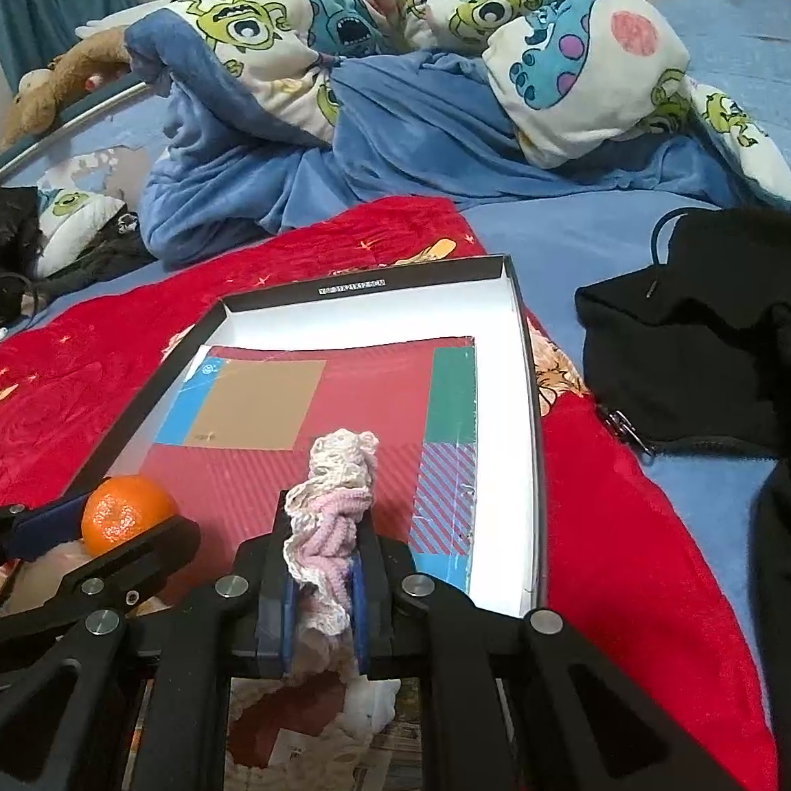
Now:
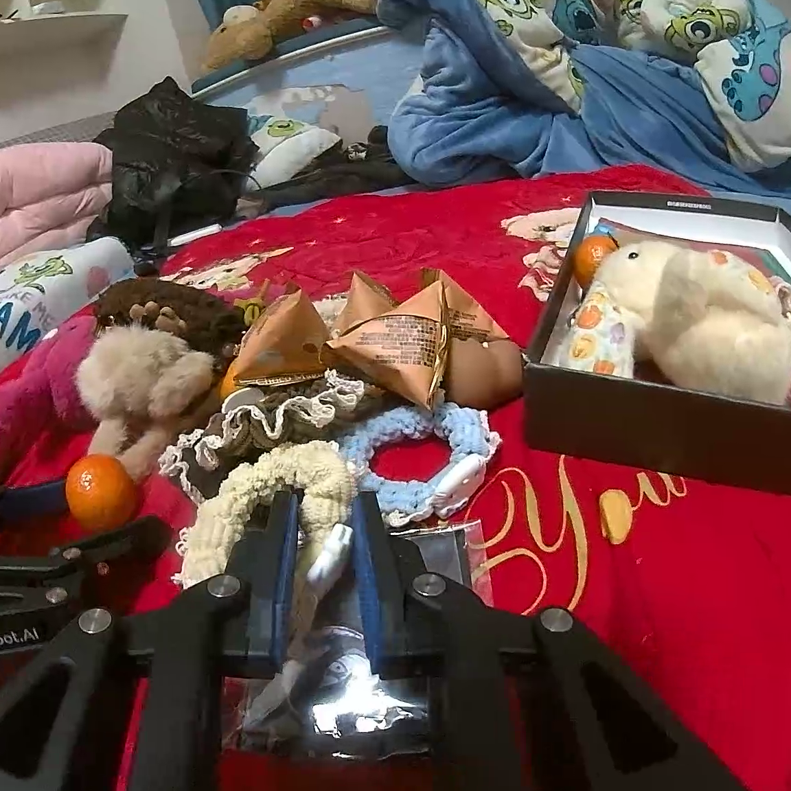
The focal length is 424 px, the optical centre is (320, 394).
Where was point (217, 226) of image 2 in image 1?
[2, 332]
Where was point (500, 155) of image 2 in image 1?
[241, 215]
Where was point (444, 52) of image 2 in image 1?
[180, 109]
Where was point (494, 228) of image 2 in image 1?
[155, 354]
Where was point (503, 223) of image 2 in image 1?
[170, 342]
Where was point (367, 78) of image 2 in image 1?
[145, 134]
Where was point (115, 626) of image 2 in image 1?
on the gripper
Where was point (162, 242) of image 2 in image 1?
out of view
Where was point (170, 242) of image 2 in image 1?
out of view
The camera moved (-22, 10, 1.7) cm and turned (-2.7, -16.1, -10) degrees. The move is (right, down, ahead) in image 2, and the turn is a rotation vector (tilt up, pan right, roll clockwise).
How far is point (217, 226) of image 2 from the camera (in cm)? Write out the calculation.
Match in image 1: (2, 332)
Lens distortion: too large to triangulate
Depth by eye ≈ 93.0 cm
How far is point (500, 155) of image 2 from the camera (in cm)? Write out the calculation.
Match in image 1: (241, 215)
Lens distortion: too large to triangulate
Depth by eye ≈ 63.0 cm
